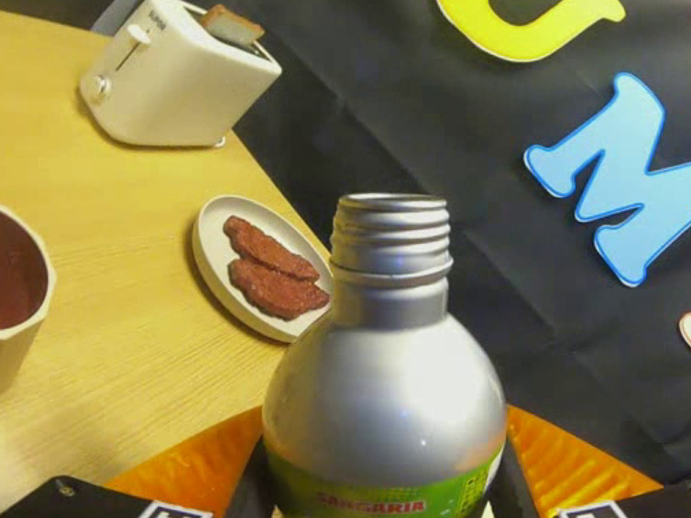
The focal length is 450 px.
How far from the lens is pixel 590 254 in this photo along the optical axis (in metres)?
0.694

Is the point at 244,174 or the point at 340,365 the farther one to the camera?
the point at 244,174

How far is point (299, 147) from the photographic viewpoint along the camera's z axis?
77.9 centimetres

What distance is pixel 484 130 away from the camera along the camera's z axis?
27.53 inches

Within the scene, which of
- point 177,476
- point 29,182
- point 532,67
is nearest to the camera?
point 177,476

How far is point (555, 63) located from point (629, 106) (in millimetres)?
159

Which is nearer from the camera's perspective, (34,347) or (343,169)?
(34,347)

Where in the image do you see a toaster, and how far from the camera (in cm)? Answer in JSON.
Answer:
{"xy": [173, 78], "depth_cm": 41.7}

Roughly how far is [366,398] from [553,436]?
63mm

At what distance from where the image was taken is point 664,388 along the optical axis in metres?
0.691

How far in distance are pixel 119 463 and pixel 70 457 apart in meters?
0.033

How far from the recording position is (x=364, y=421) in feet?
0.298

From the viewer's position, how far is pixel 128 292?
0.341 meters

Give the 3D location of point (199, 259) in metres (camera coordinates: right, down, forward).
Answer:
(-0.140, 0.002, 0.414)

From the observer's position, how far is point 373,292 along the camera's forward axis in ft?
0.314

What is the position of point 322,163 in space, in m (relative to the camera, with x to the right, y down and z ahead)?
(-0.042, -0.191, 0.775)

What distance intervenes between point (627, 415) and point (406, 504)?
88.2 centimetres

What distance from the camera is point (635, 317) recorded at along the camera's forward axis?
0.691 meters
